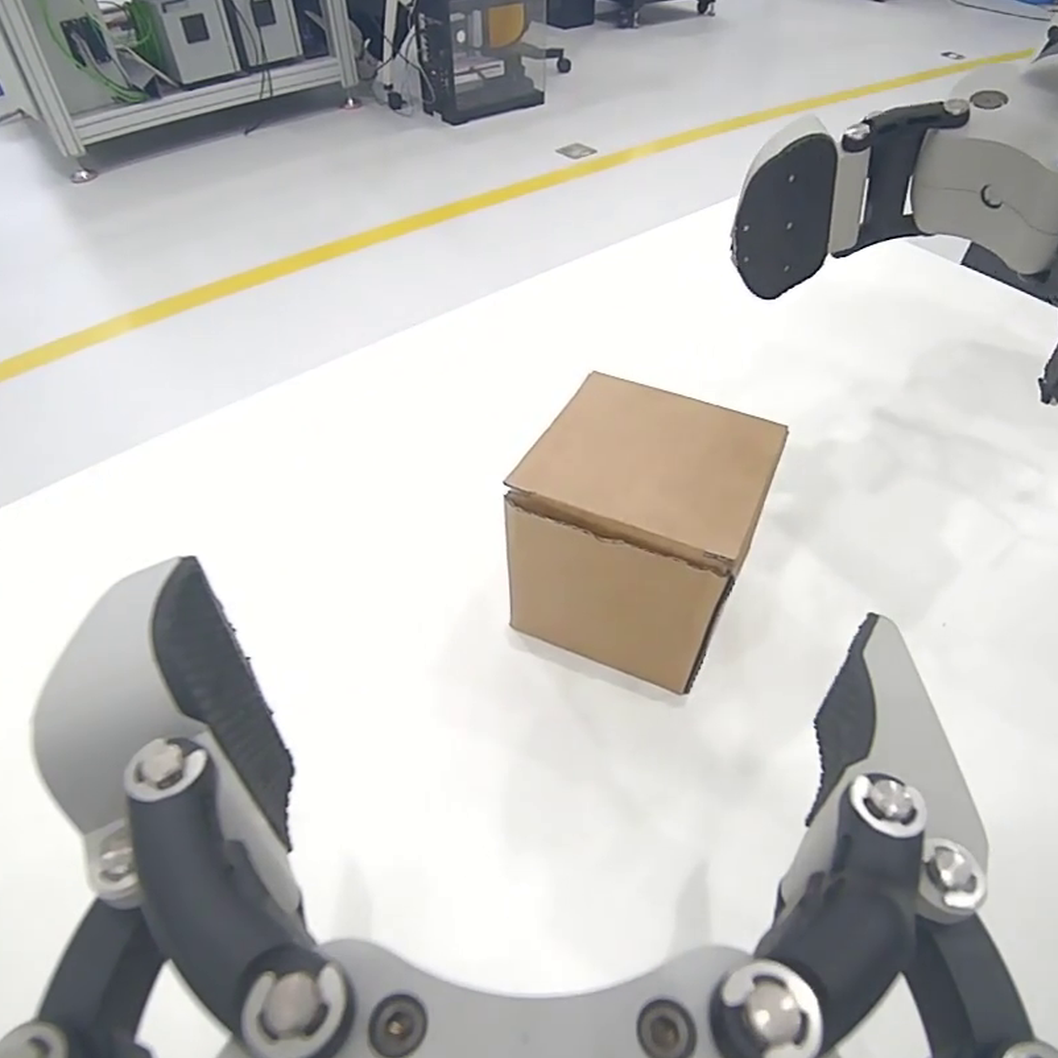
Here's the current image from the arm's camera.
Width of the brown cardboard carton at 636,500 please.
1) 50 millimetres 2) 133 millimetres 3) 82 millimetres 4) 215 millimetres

3

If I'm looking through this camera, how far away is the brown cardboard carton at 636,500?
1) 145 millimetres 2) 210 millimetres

2

